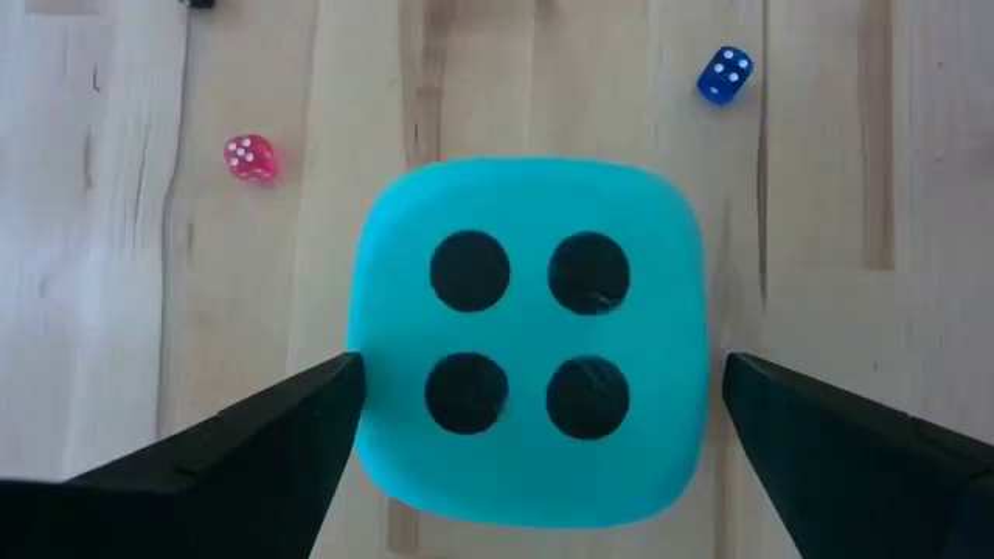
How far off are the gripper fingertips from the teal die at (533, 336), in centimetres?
0.9 centimetres
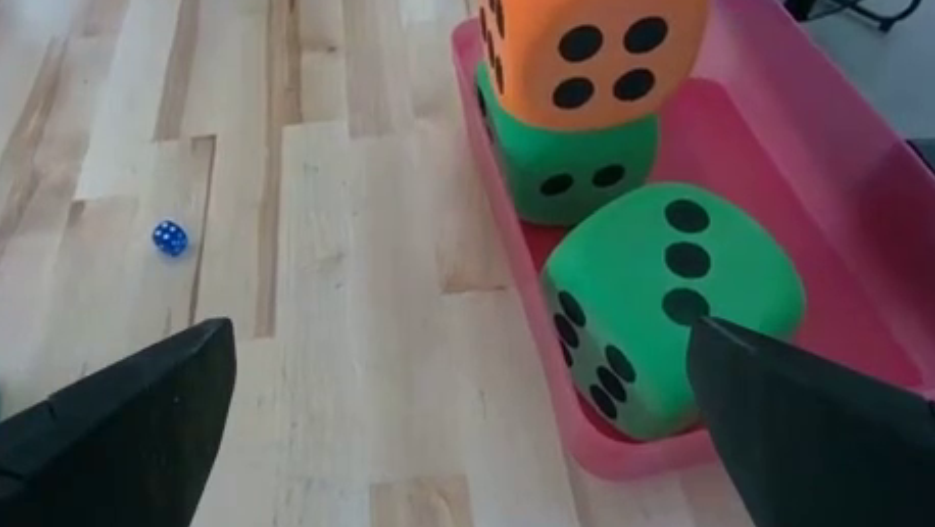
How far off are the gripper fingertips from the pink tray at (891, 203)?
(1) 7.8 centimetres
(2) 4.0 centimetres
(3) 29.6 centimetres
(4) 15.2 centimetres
(3)
